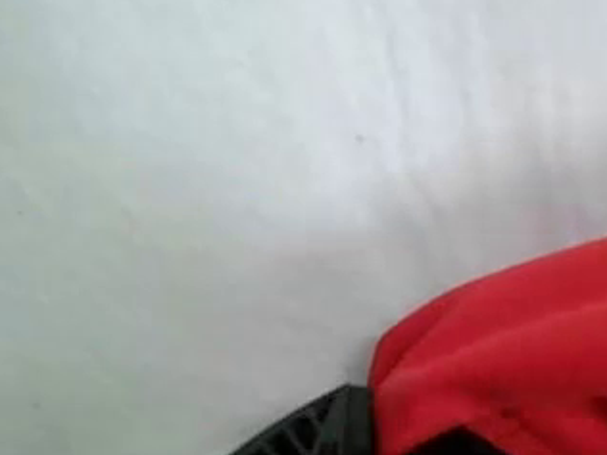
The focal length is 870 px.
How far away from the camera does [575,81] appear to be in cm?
12.9

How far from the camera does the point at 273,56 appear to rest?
0.139m

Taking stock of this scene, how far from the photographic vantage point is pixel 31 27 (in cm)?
14.8

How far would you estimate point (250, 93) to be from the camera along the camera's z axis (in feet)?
0.464

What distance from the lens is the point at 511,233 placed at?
5.33 inches

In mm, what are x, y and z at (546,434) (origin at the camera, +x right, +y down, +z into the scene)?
(38, 32, 130)

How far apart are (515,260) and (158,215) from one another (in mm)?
60

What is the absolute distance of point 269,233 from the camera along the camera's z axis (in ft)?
0.478

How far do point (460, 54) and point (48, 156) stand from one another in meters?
0.070

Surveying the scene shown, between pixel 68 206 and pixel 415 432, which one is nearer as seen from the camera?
pixel 415 432

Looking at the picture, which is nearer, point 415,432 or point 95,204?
point 415,432

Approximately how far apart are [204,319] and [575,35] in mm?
76

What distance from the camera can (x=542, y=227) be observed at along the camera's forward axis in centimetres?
13.4

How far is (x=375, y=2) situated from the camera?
0.439ft

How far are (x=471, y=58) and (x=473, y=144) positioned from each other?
13 millimetres

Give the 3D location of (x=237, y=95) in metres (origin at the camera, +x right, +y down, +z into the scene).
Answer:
(-0.010, -0.021, 0.142)

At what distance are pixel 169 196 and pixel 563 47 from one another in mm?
67

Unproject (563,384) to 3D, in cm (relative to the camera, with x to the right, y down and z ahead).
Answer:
(3.7, 2.3, 12.1)

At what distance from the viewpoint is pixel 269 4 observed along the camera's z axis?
138 mm
